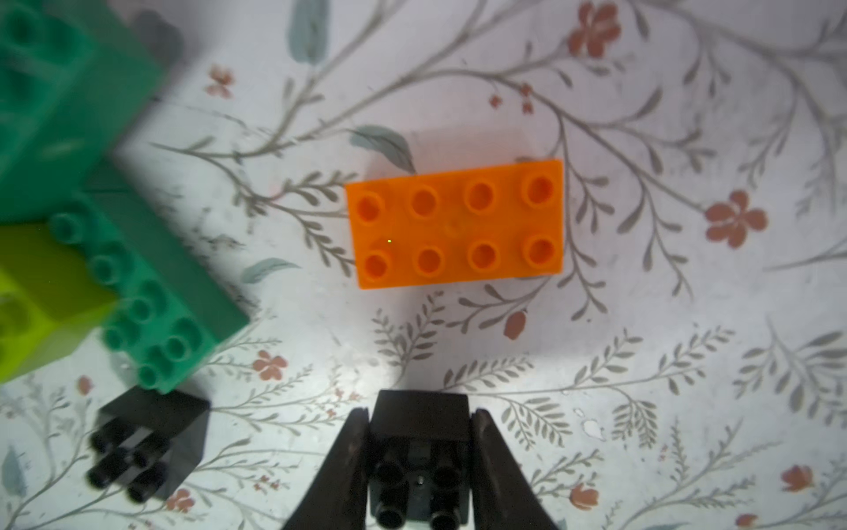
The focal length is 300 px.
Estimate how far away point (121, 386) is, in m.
0.137
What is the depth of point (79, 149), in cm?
8.8
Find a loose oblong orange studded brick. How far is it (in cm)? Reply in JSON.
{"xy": [455, 225], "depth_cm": 8.7}
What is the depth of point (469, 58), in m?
0.097
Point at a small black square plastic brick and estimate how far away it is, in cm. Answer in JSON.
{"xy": [418, 441], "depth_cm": 8.3}
